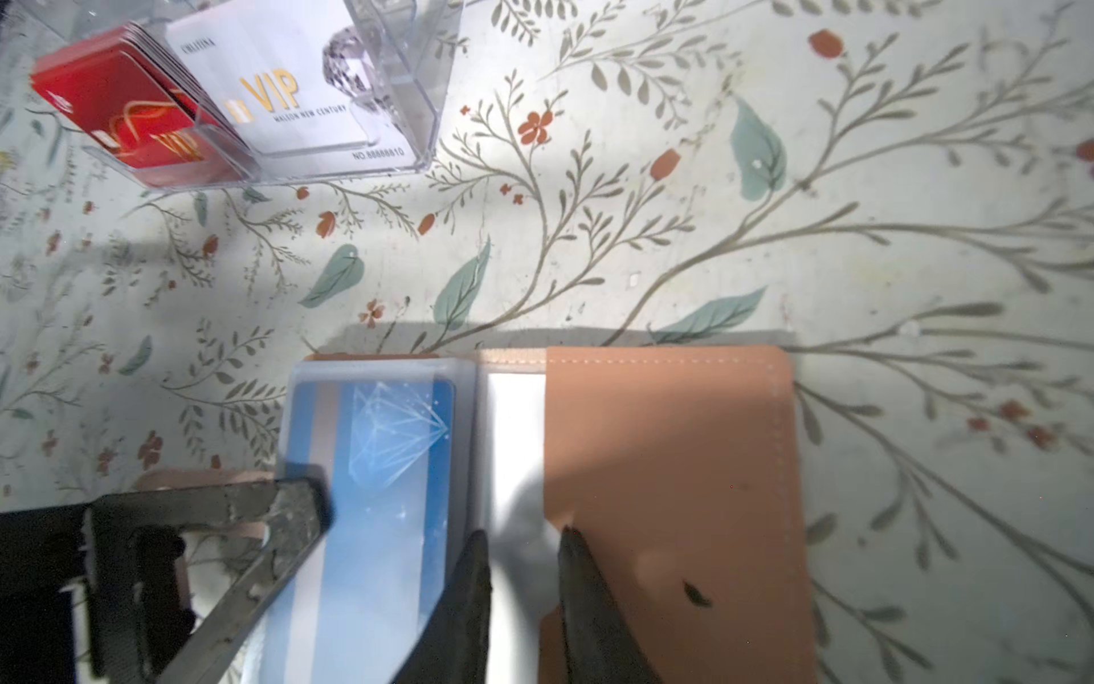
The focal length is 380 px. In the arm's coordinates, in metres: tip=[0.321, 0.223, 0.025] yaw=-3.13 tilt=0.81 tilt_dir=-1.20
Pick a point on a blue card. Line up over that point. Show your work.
Blue card: at (384, 473)
Spot straight below the gripper: (531, 546)
Offset right in the image ≈ -0.036 m
Offset up in the image ≈ 0.017 m
Image right, in the arm's axes = (cos(yaw), sin(yaw)) = (cos(-3.13), sin(-3.13)) = (-1.000, -0.012)
Image up, in the arm's axes = (-sin(yaw), cos(yaw)) = (0.012, -1.000)
Move = offset right * image right + offset up * image up = -0.036 * (-1.000, -0.012) + 0.017 * (0.012, -1.000) = (0.036, -0.017) m
Target = tip + move = (0.321, 0.223) + (0.036, -0.017) = (0.357, 0.206) m
Distance to move = sqrt(0.036^2 + (-0.017)^2) = 0.040 m
Lined up already (within 0.02 m)? 0.040 >= 0.02, so no
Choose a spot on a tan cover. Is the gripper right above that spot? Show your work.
Tan cover: at (669, 473)
Spot straight below the gripper: (531, 546)
Offset right in the image ≈ 0.036 m
Offset up in the image ≈ 0.018 m
Image right, in the arm's axes = (cos(yaw), sin(yaw)) = (cos(-3.13), sin(-3.13)) = (-1.000, -0.012)
Image up, in the arm's axes = (-sin(yaw), cos(yaw)) = (0.012, -1.000)
Move = offset right * image right + offset up * image up = 0.036 * (-1.000, -0.012) + 0.018 * (0.012, -1.000) = (-0.036, -0.018) m
Target = tip + move = (0.321, 0.223) + (-0.036, -0.018) = (0.285, 0.205) m
Distance to move = sqrt((-0.036)^2 + (-0.018)^2) = 0.040 m
Lined up (within 0.02 m)? 0.040 >= 0.02, so no
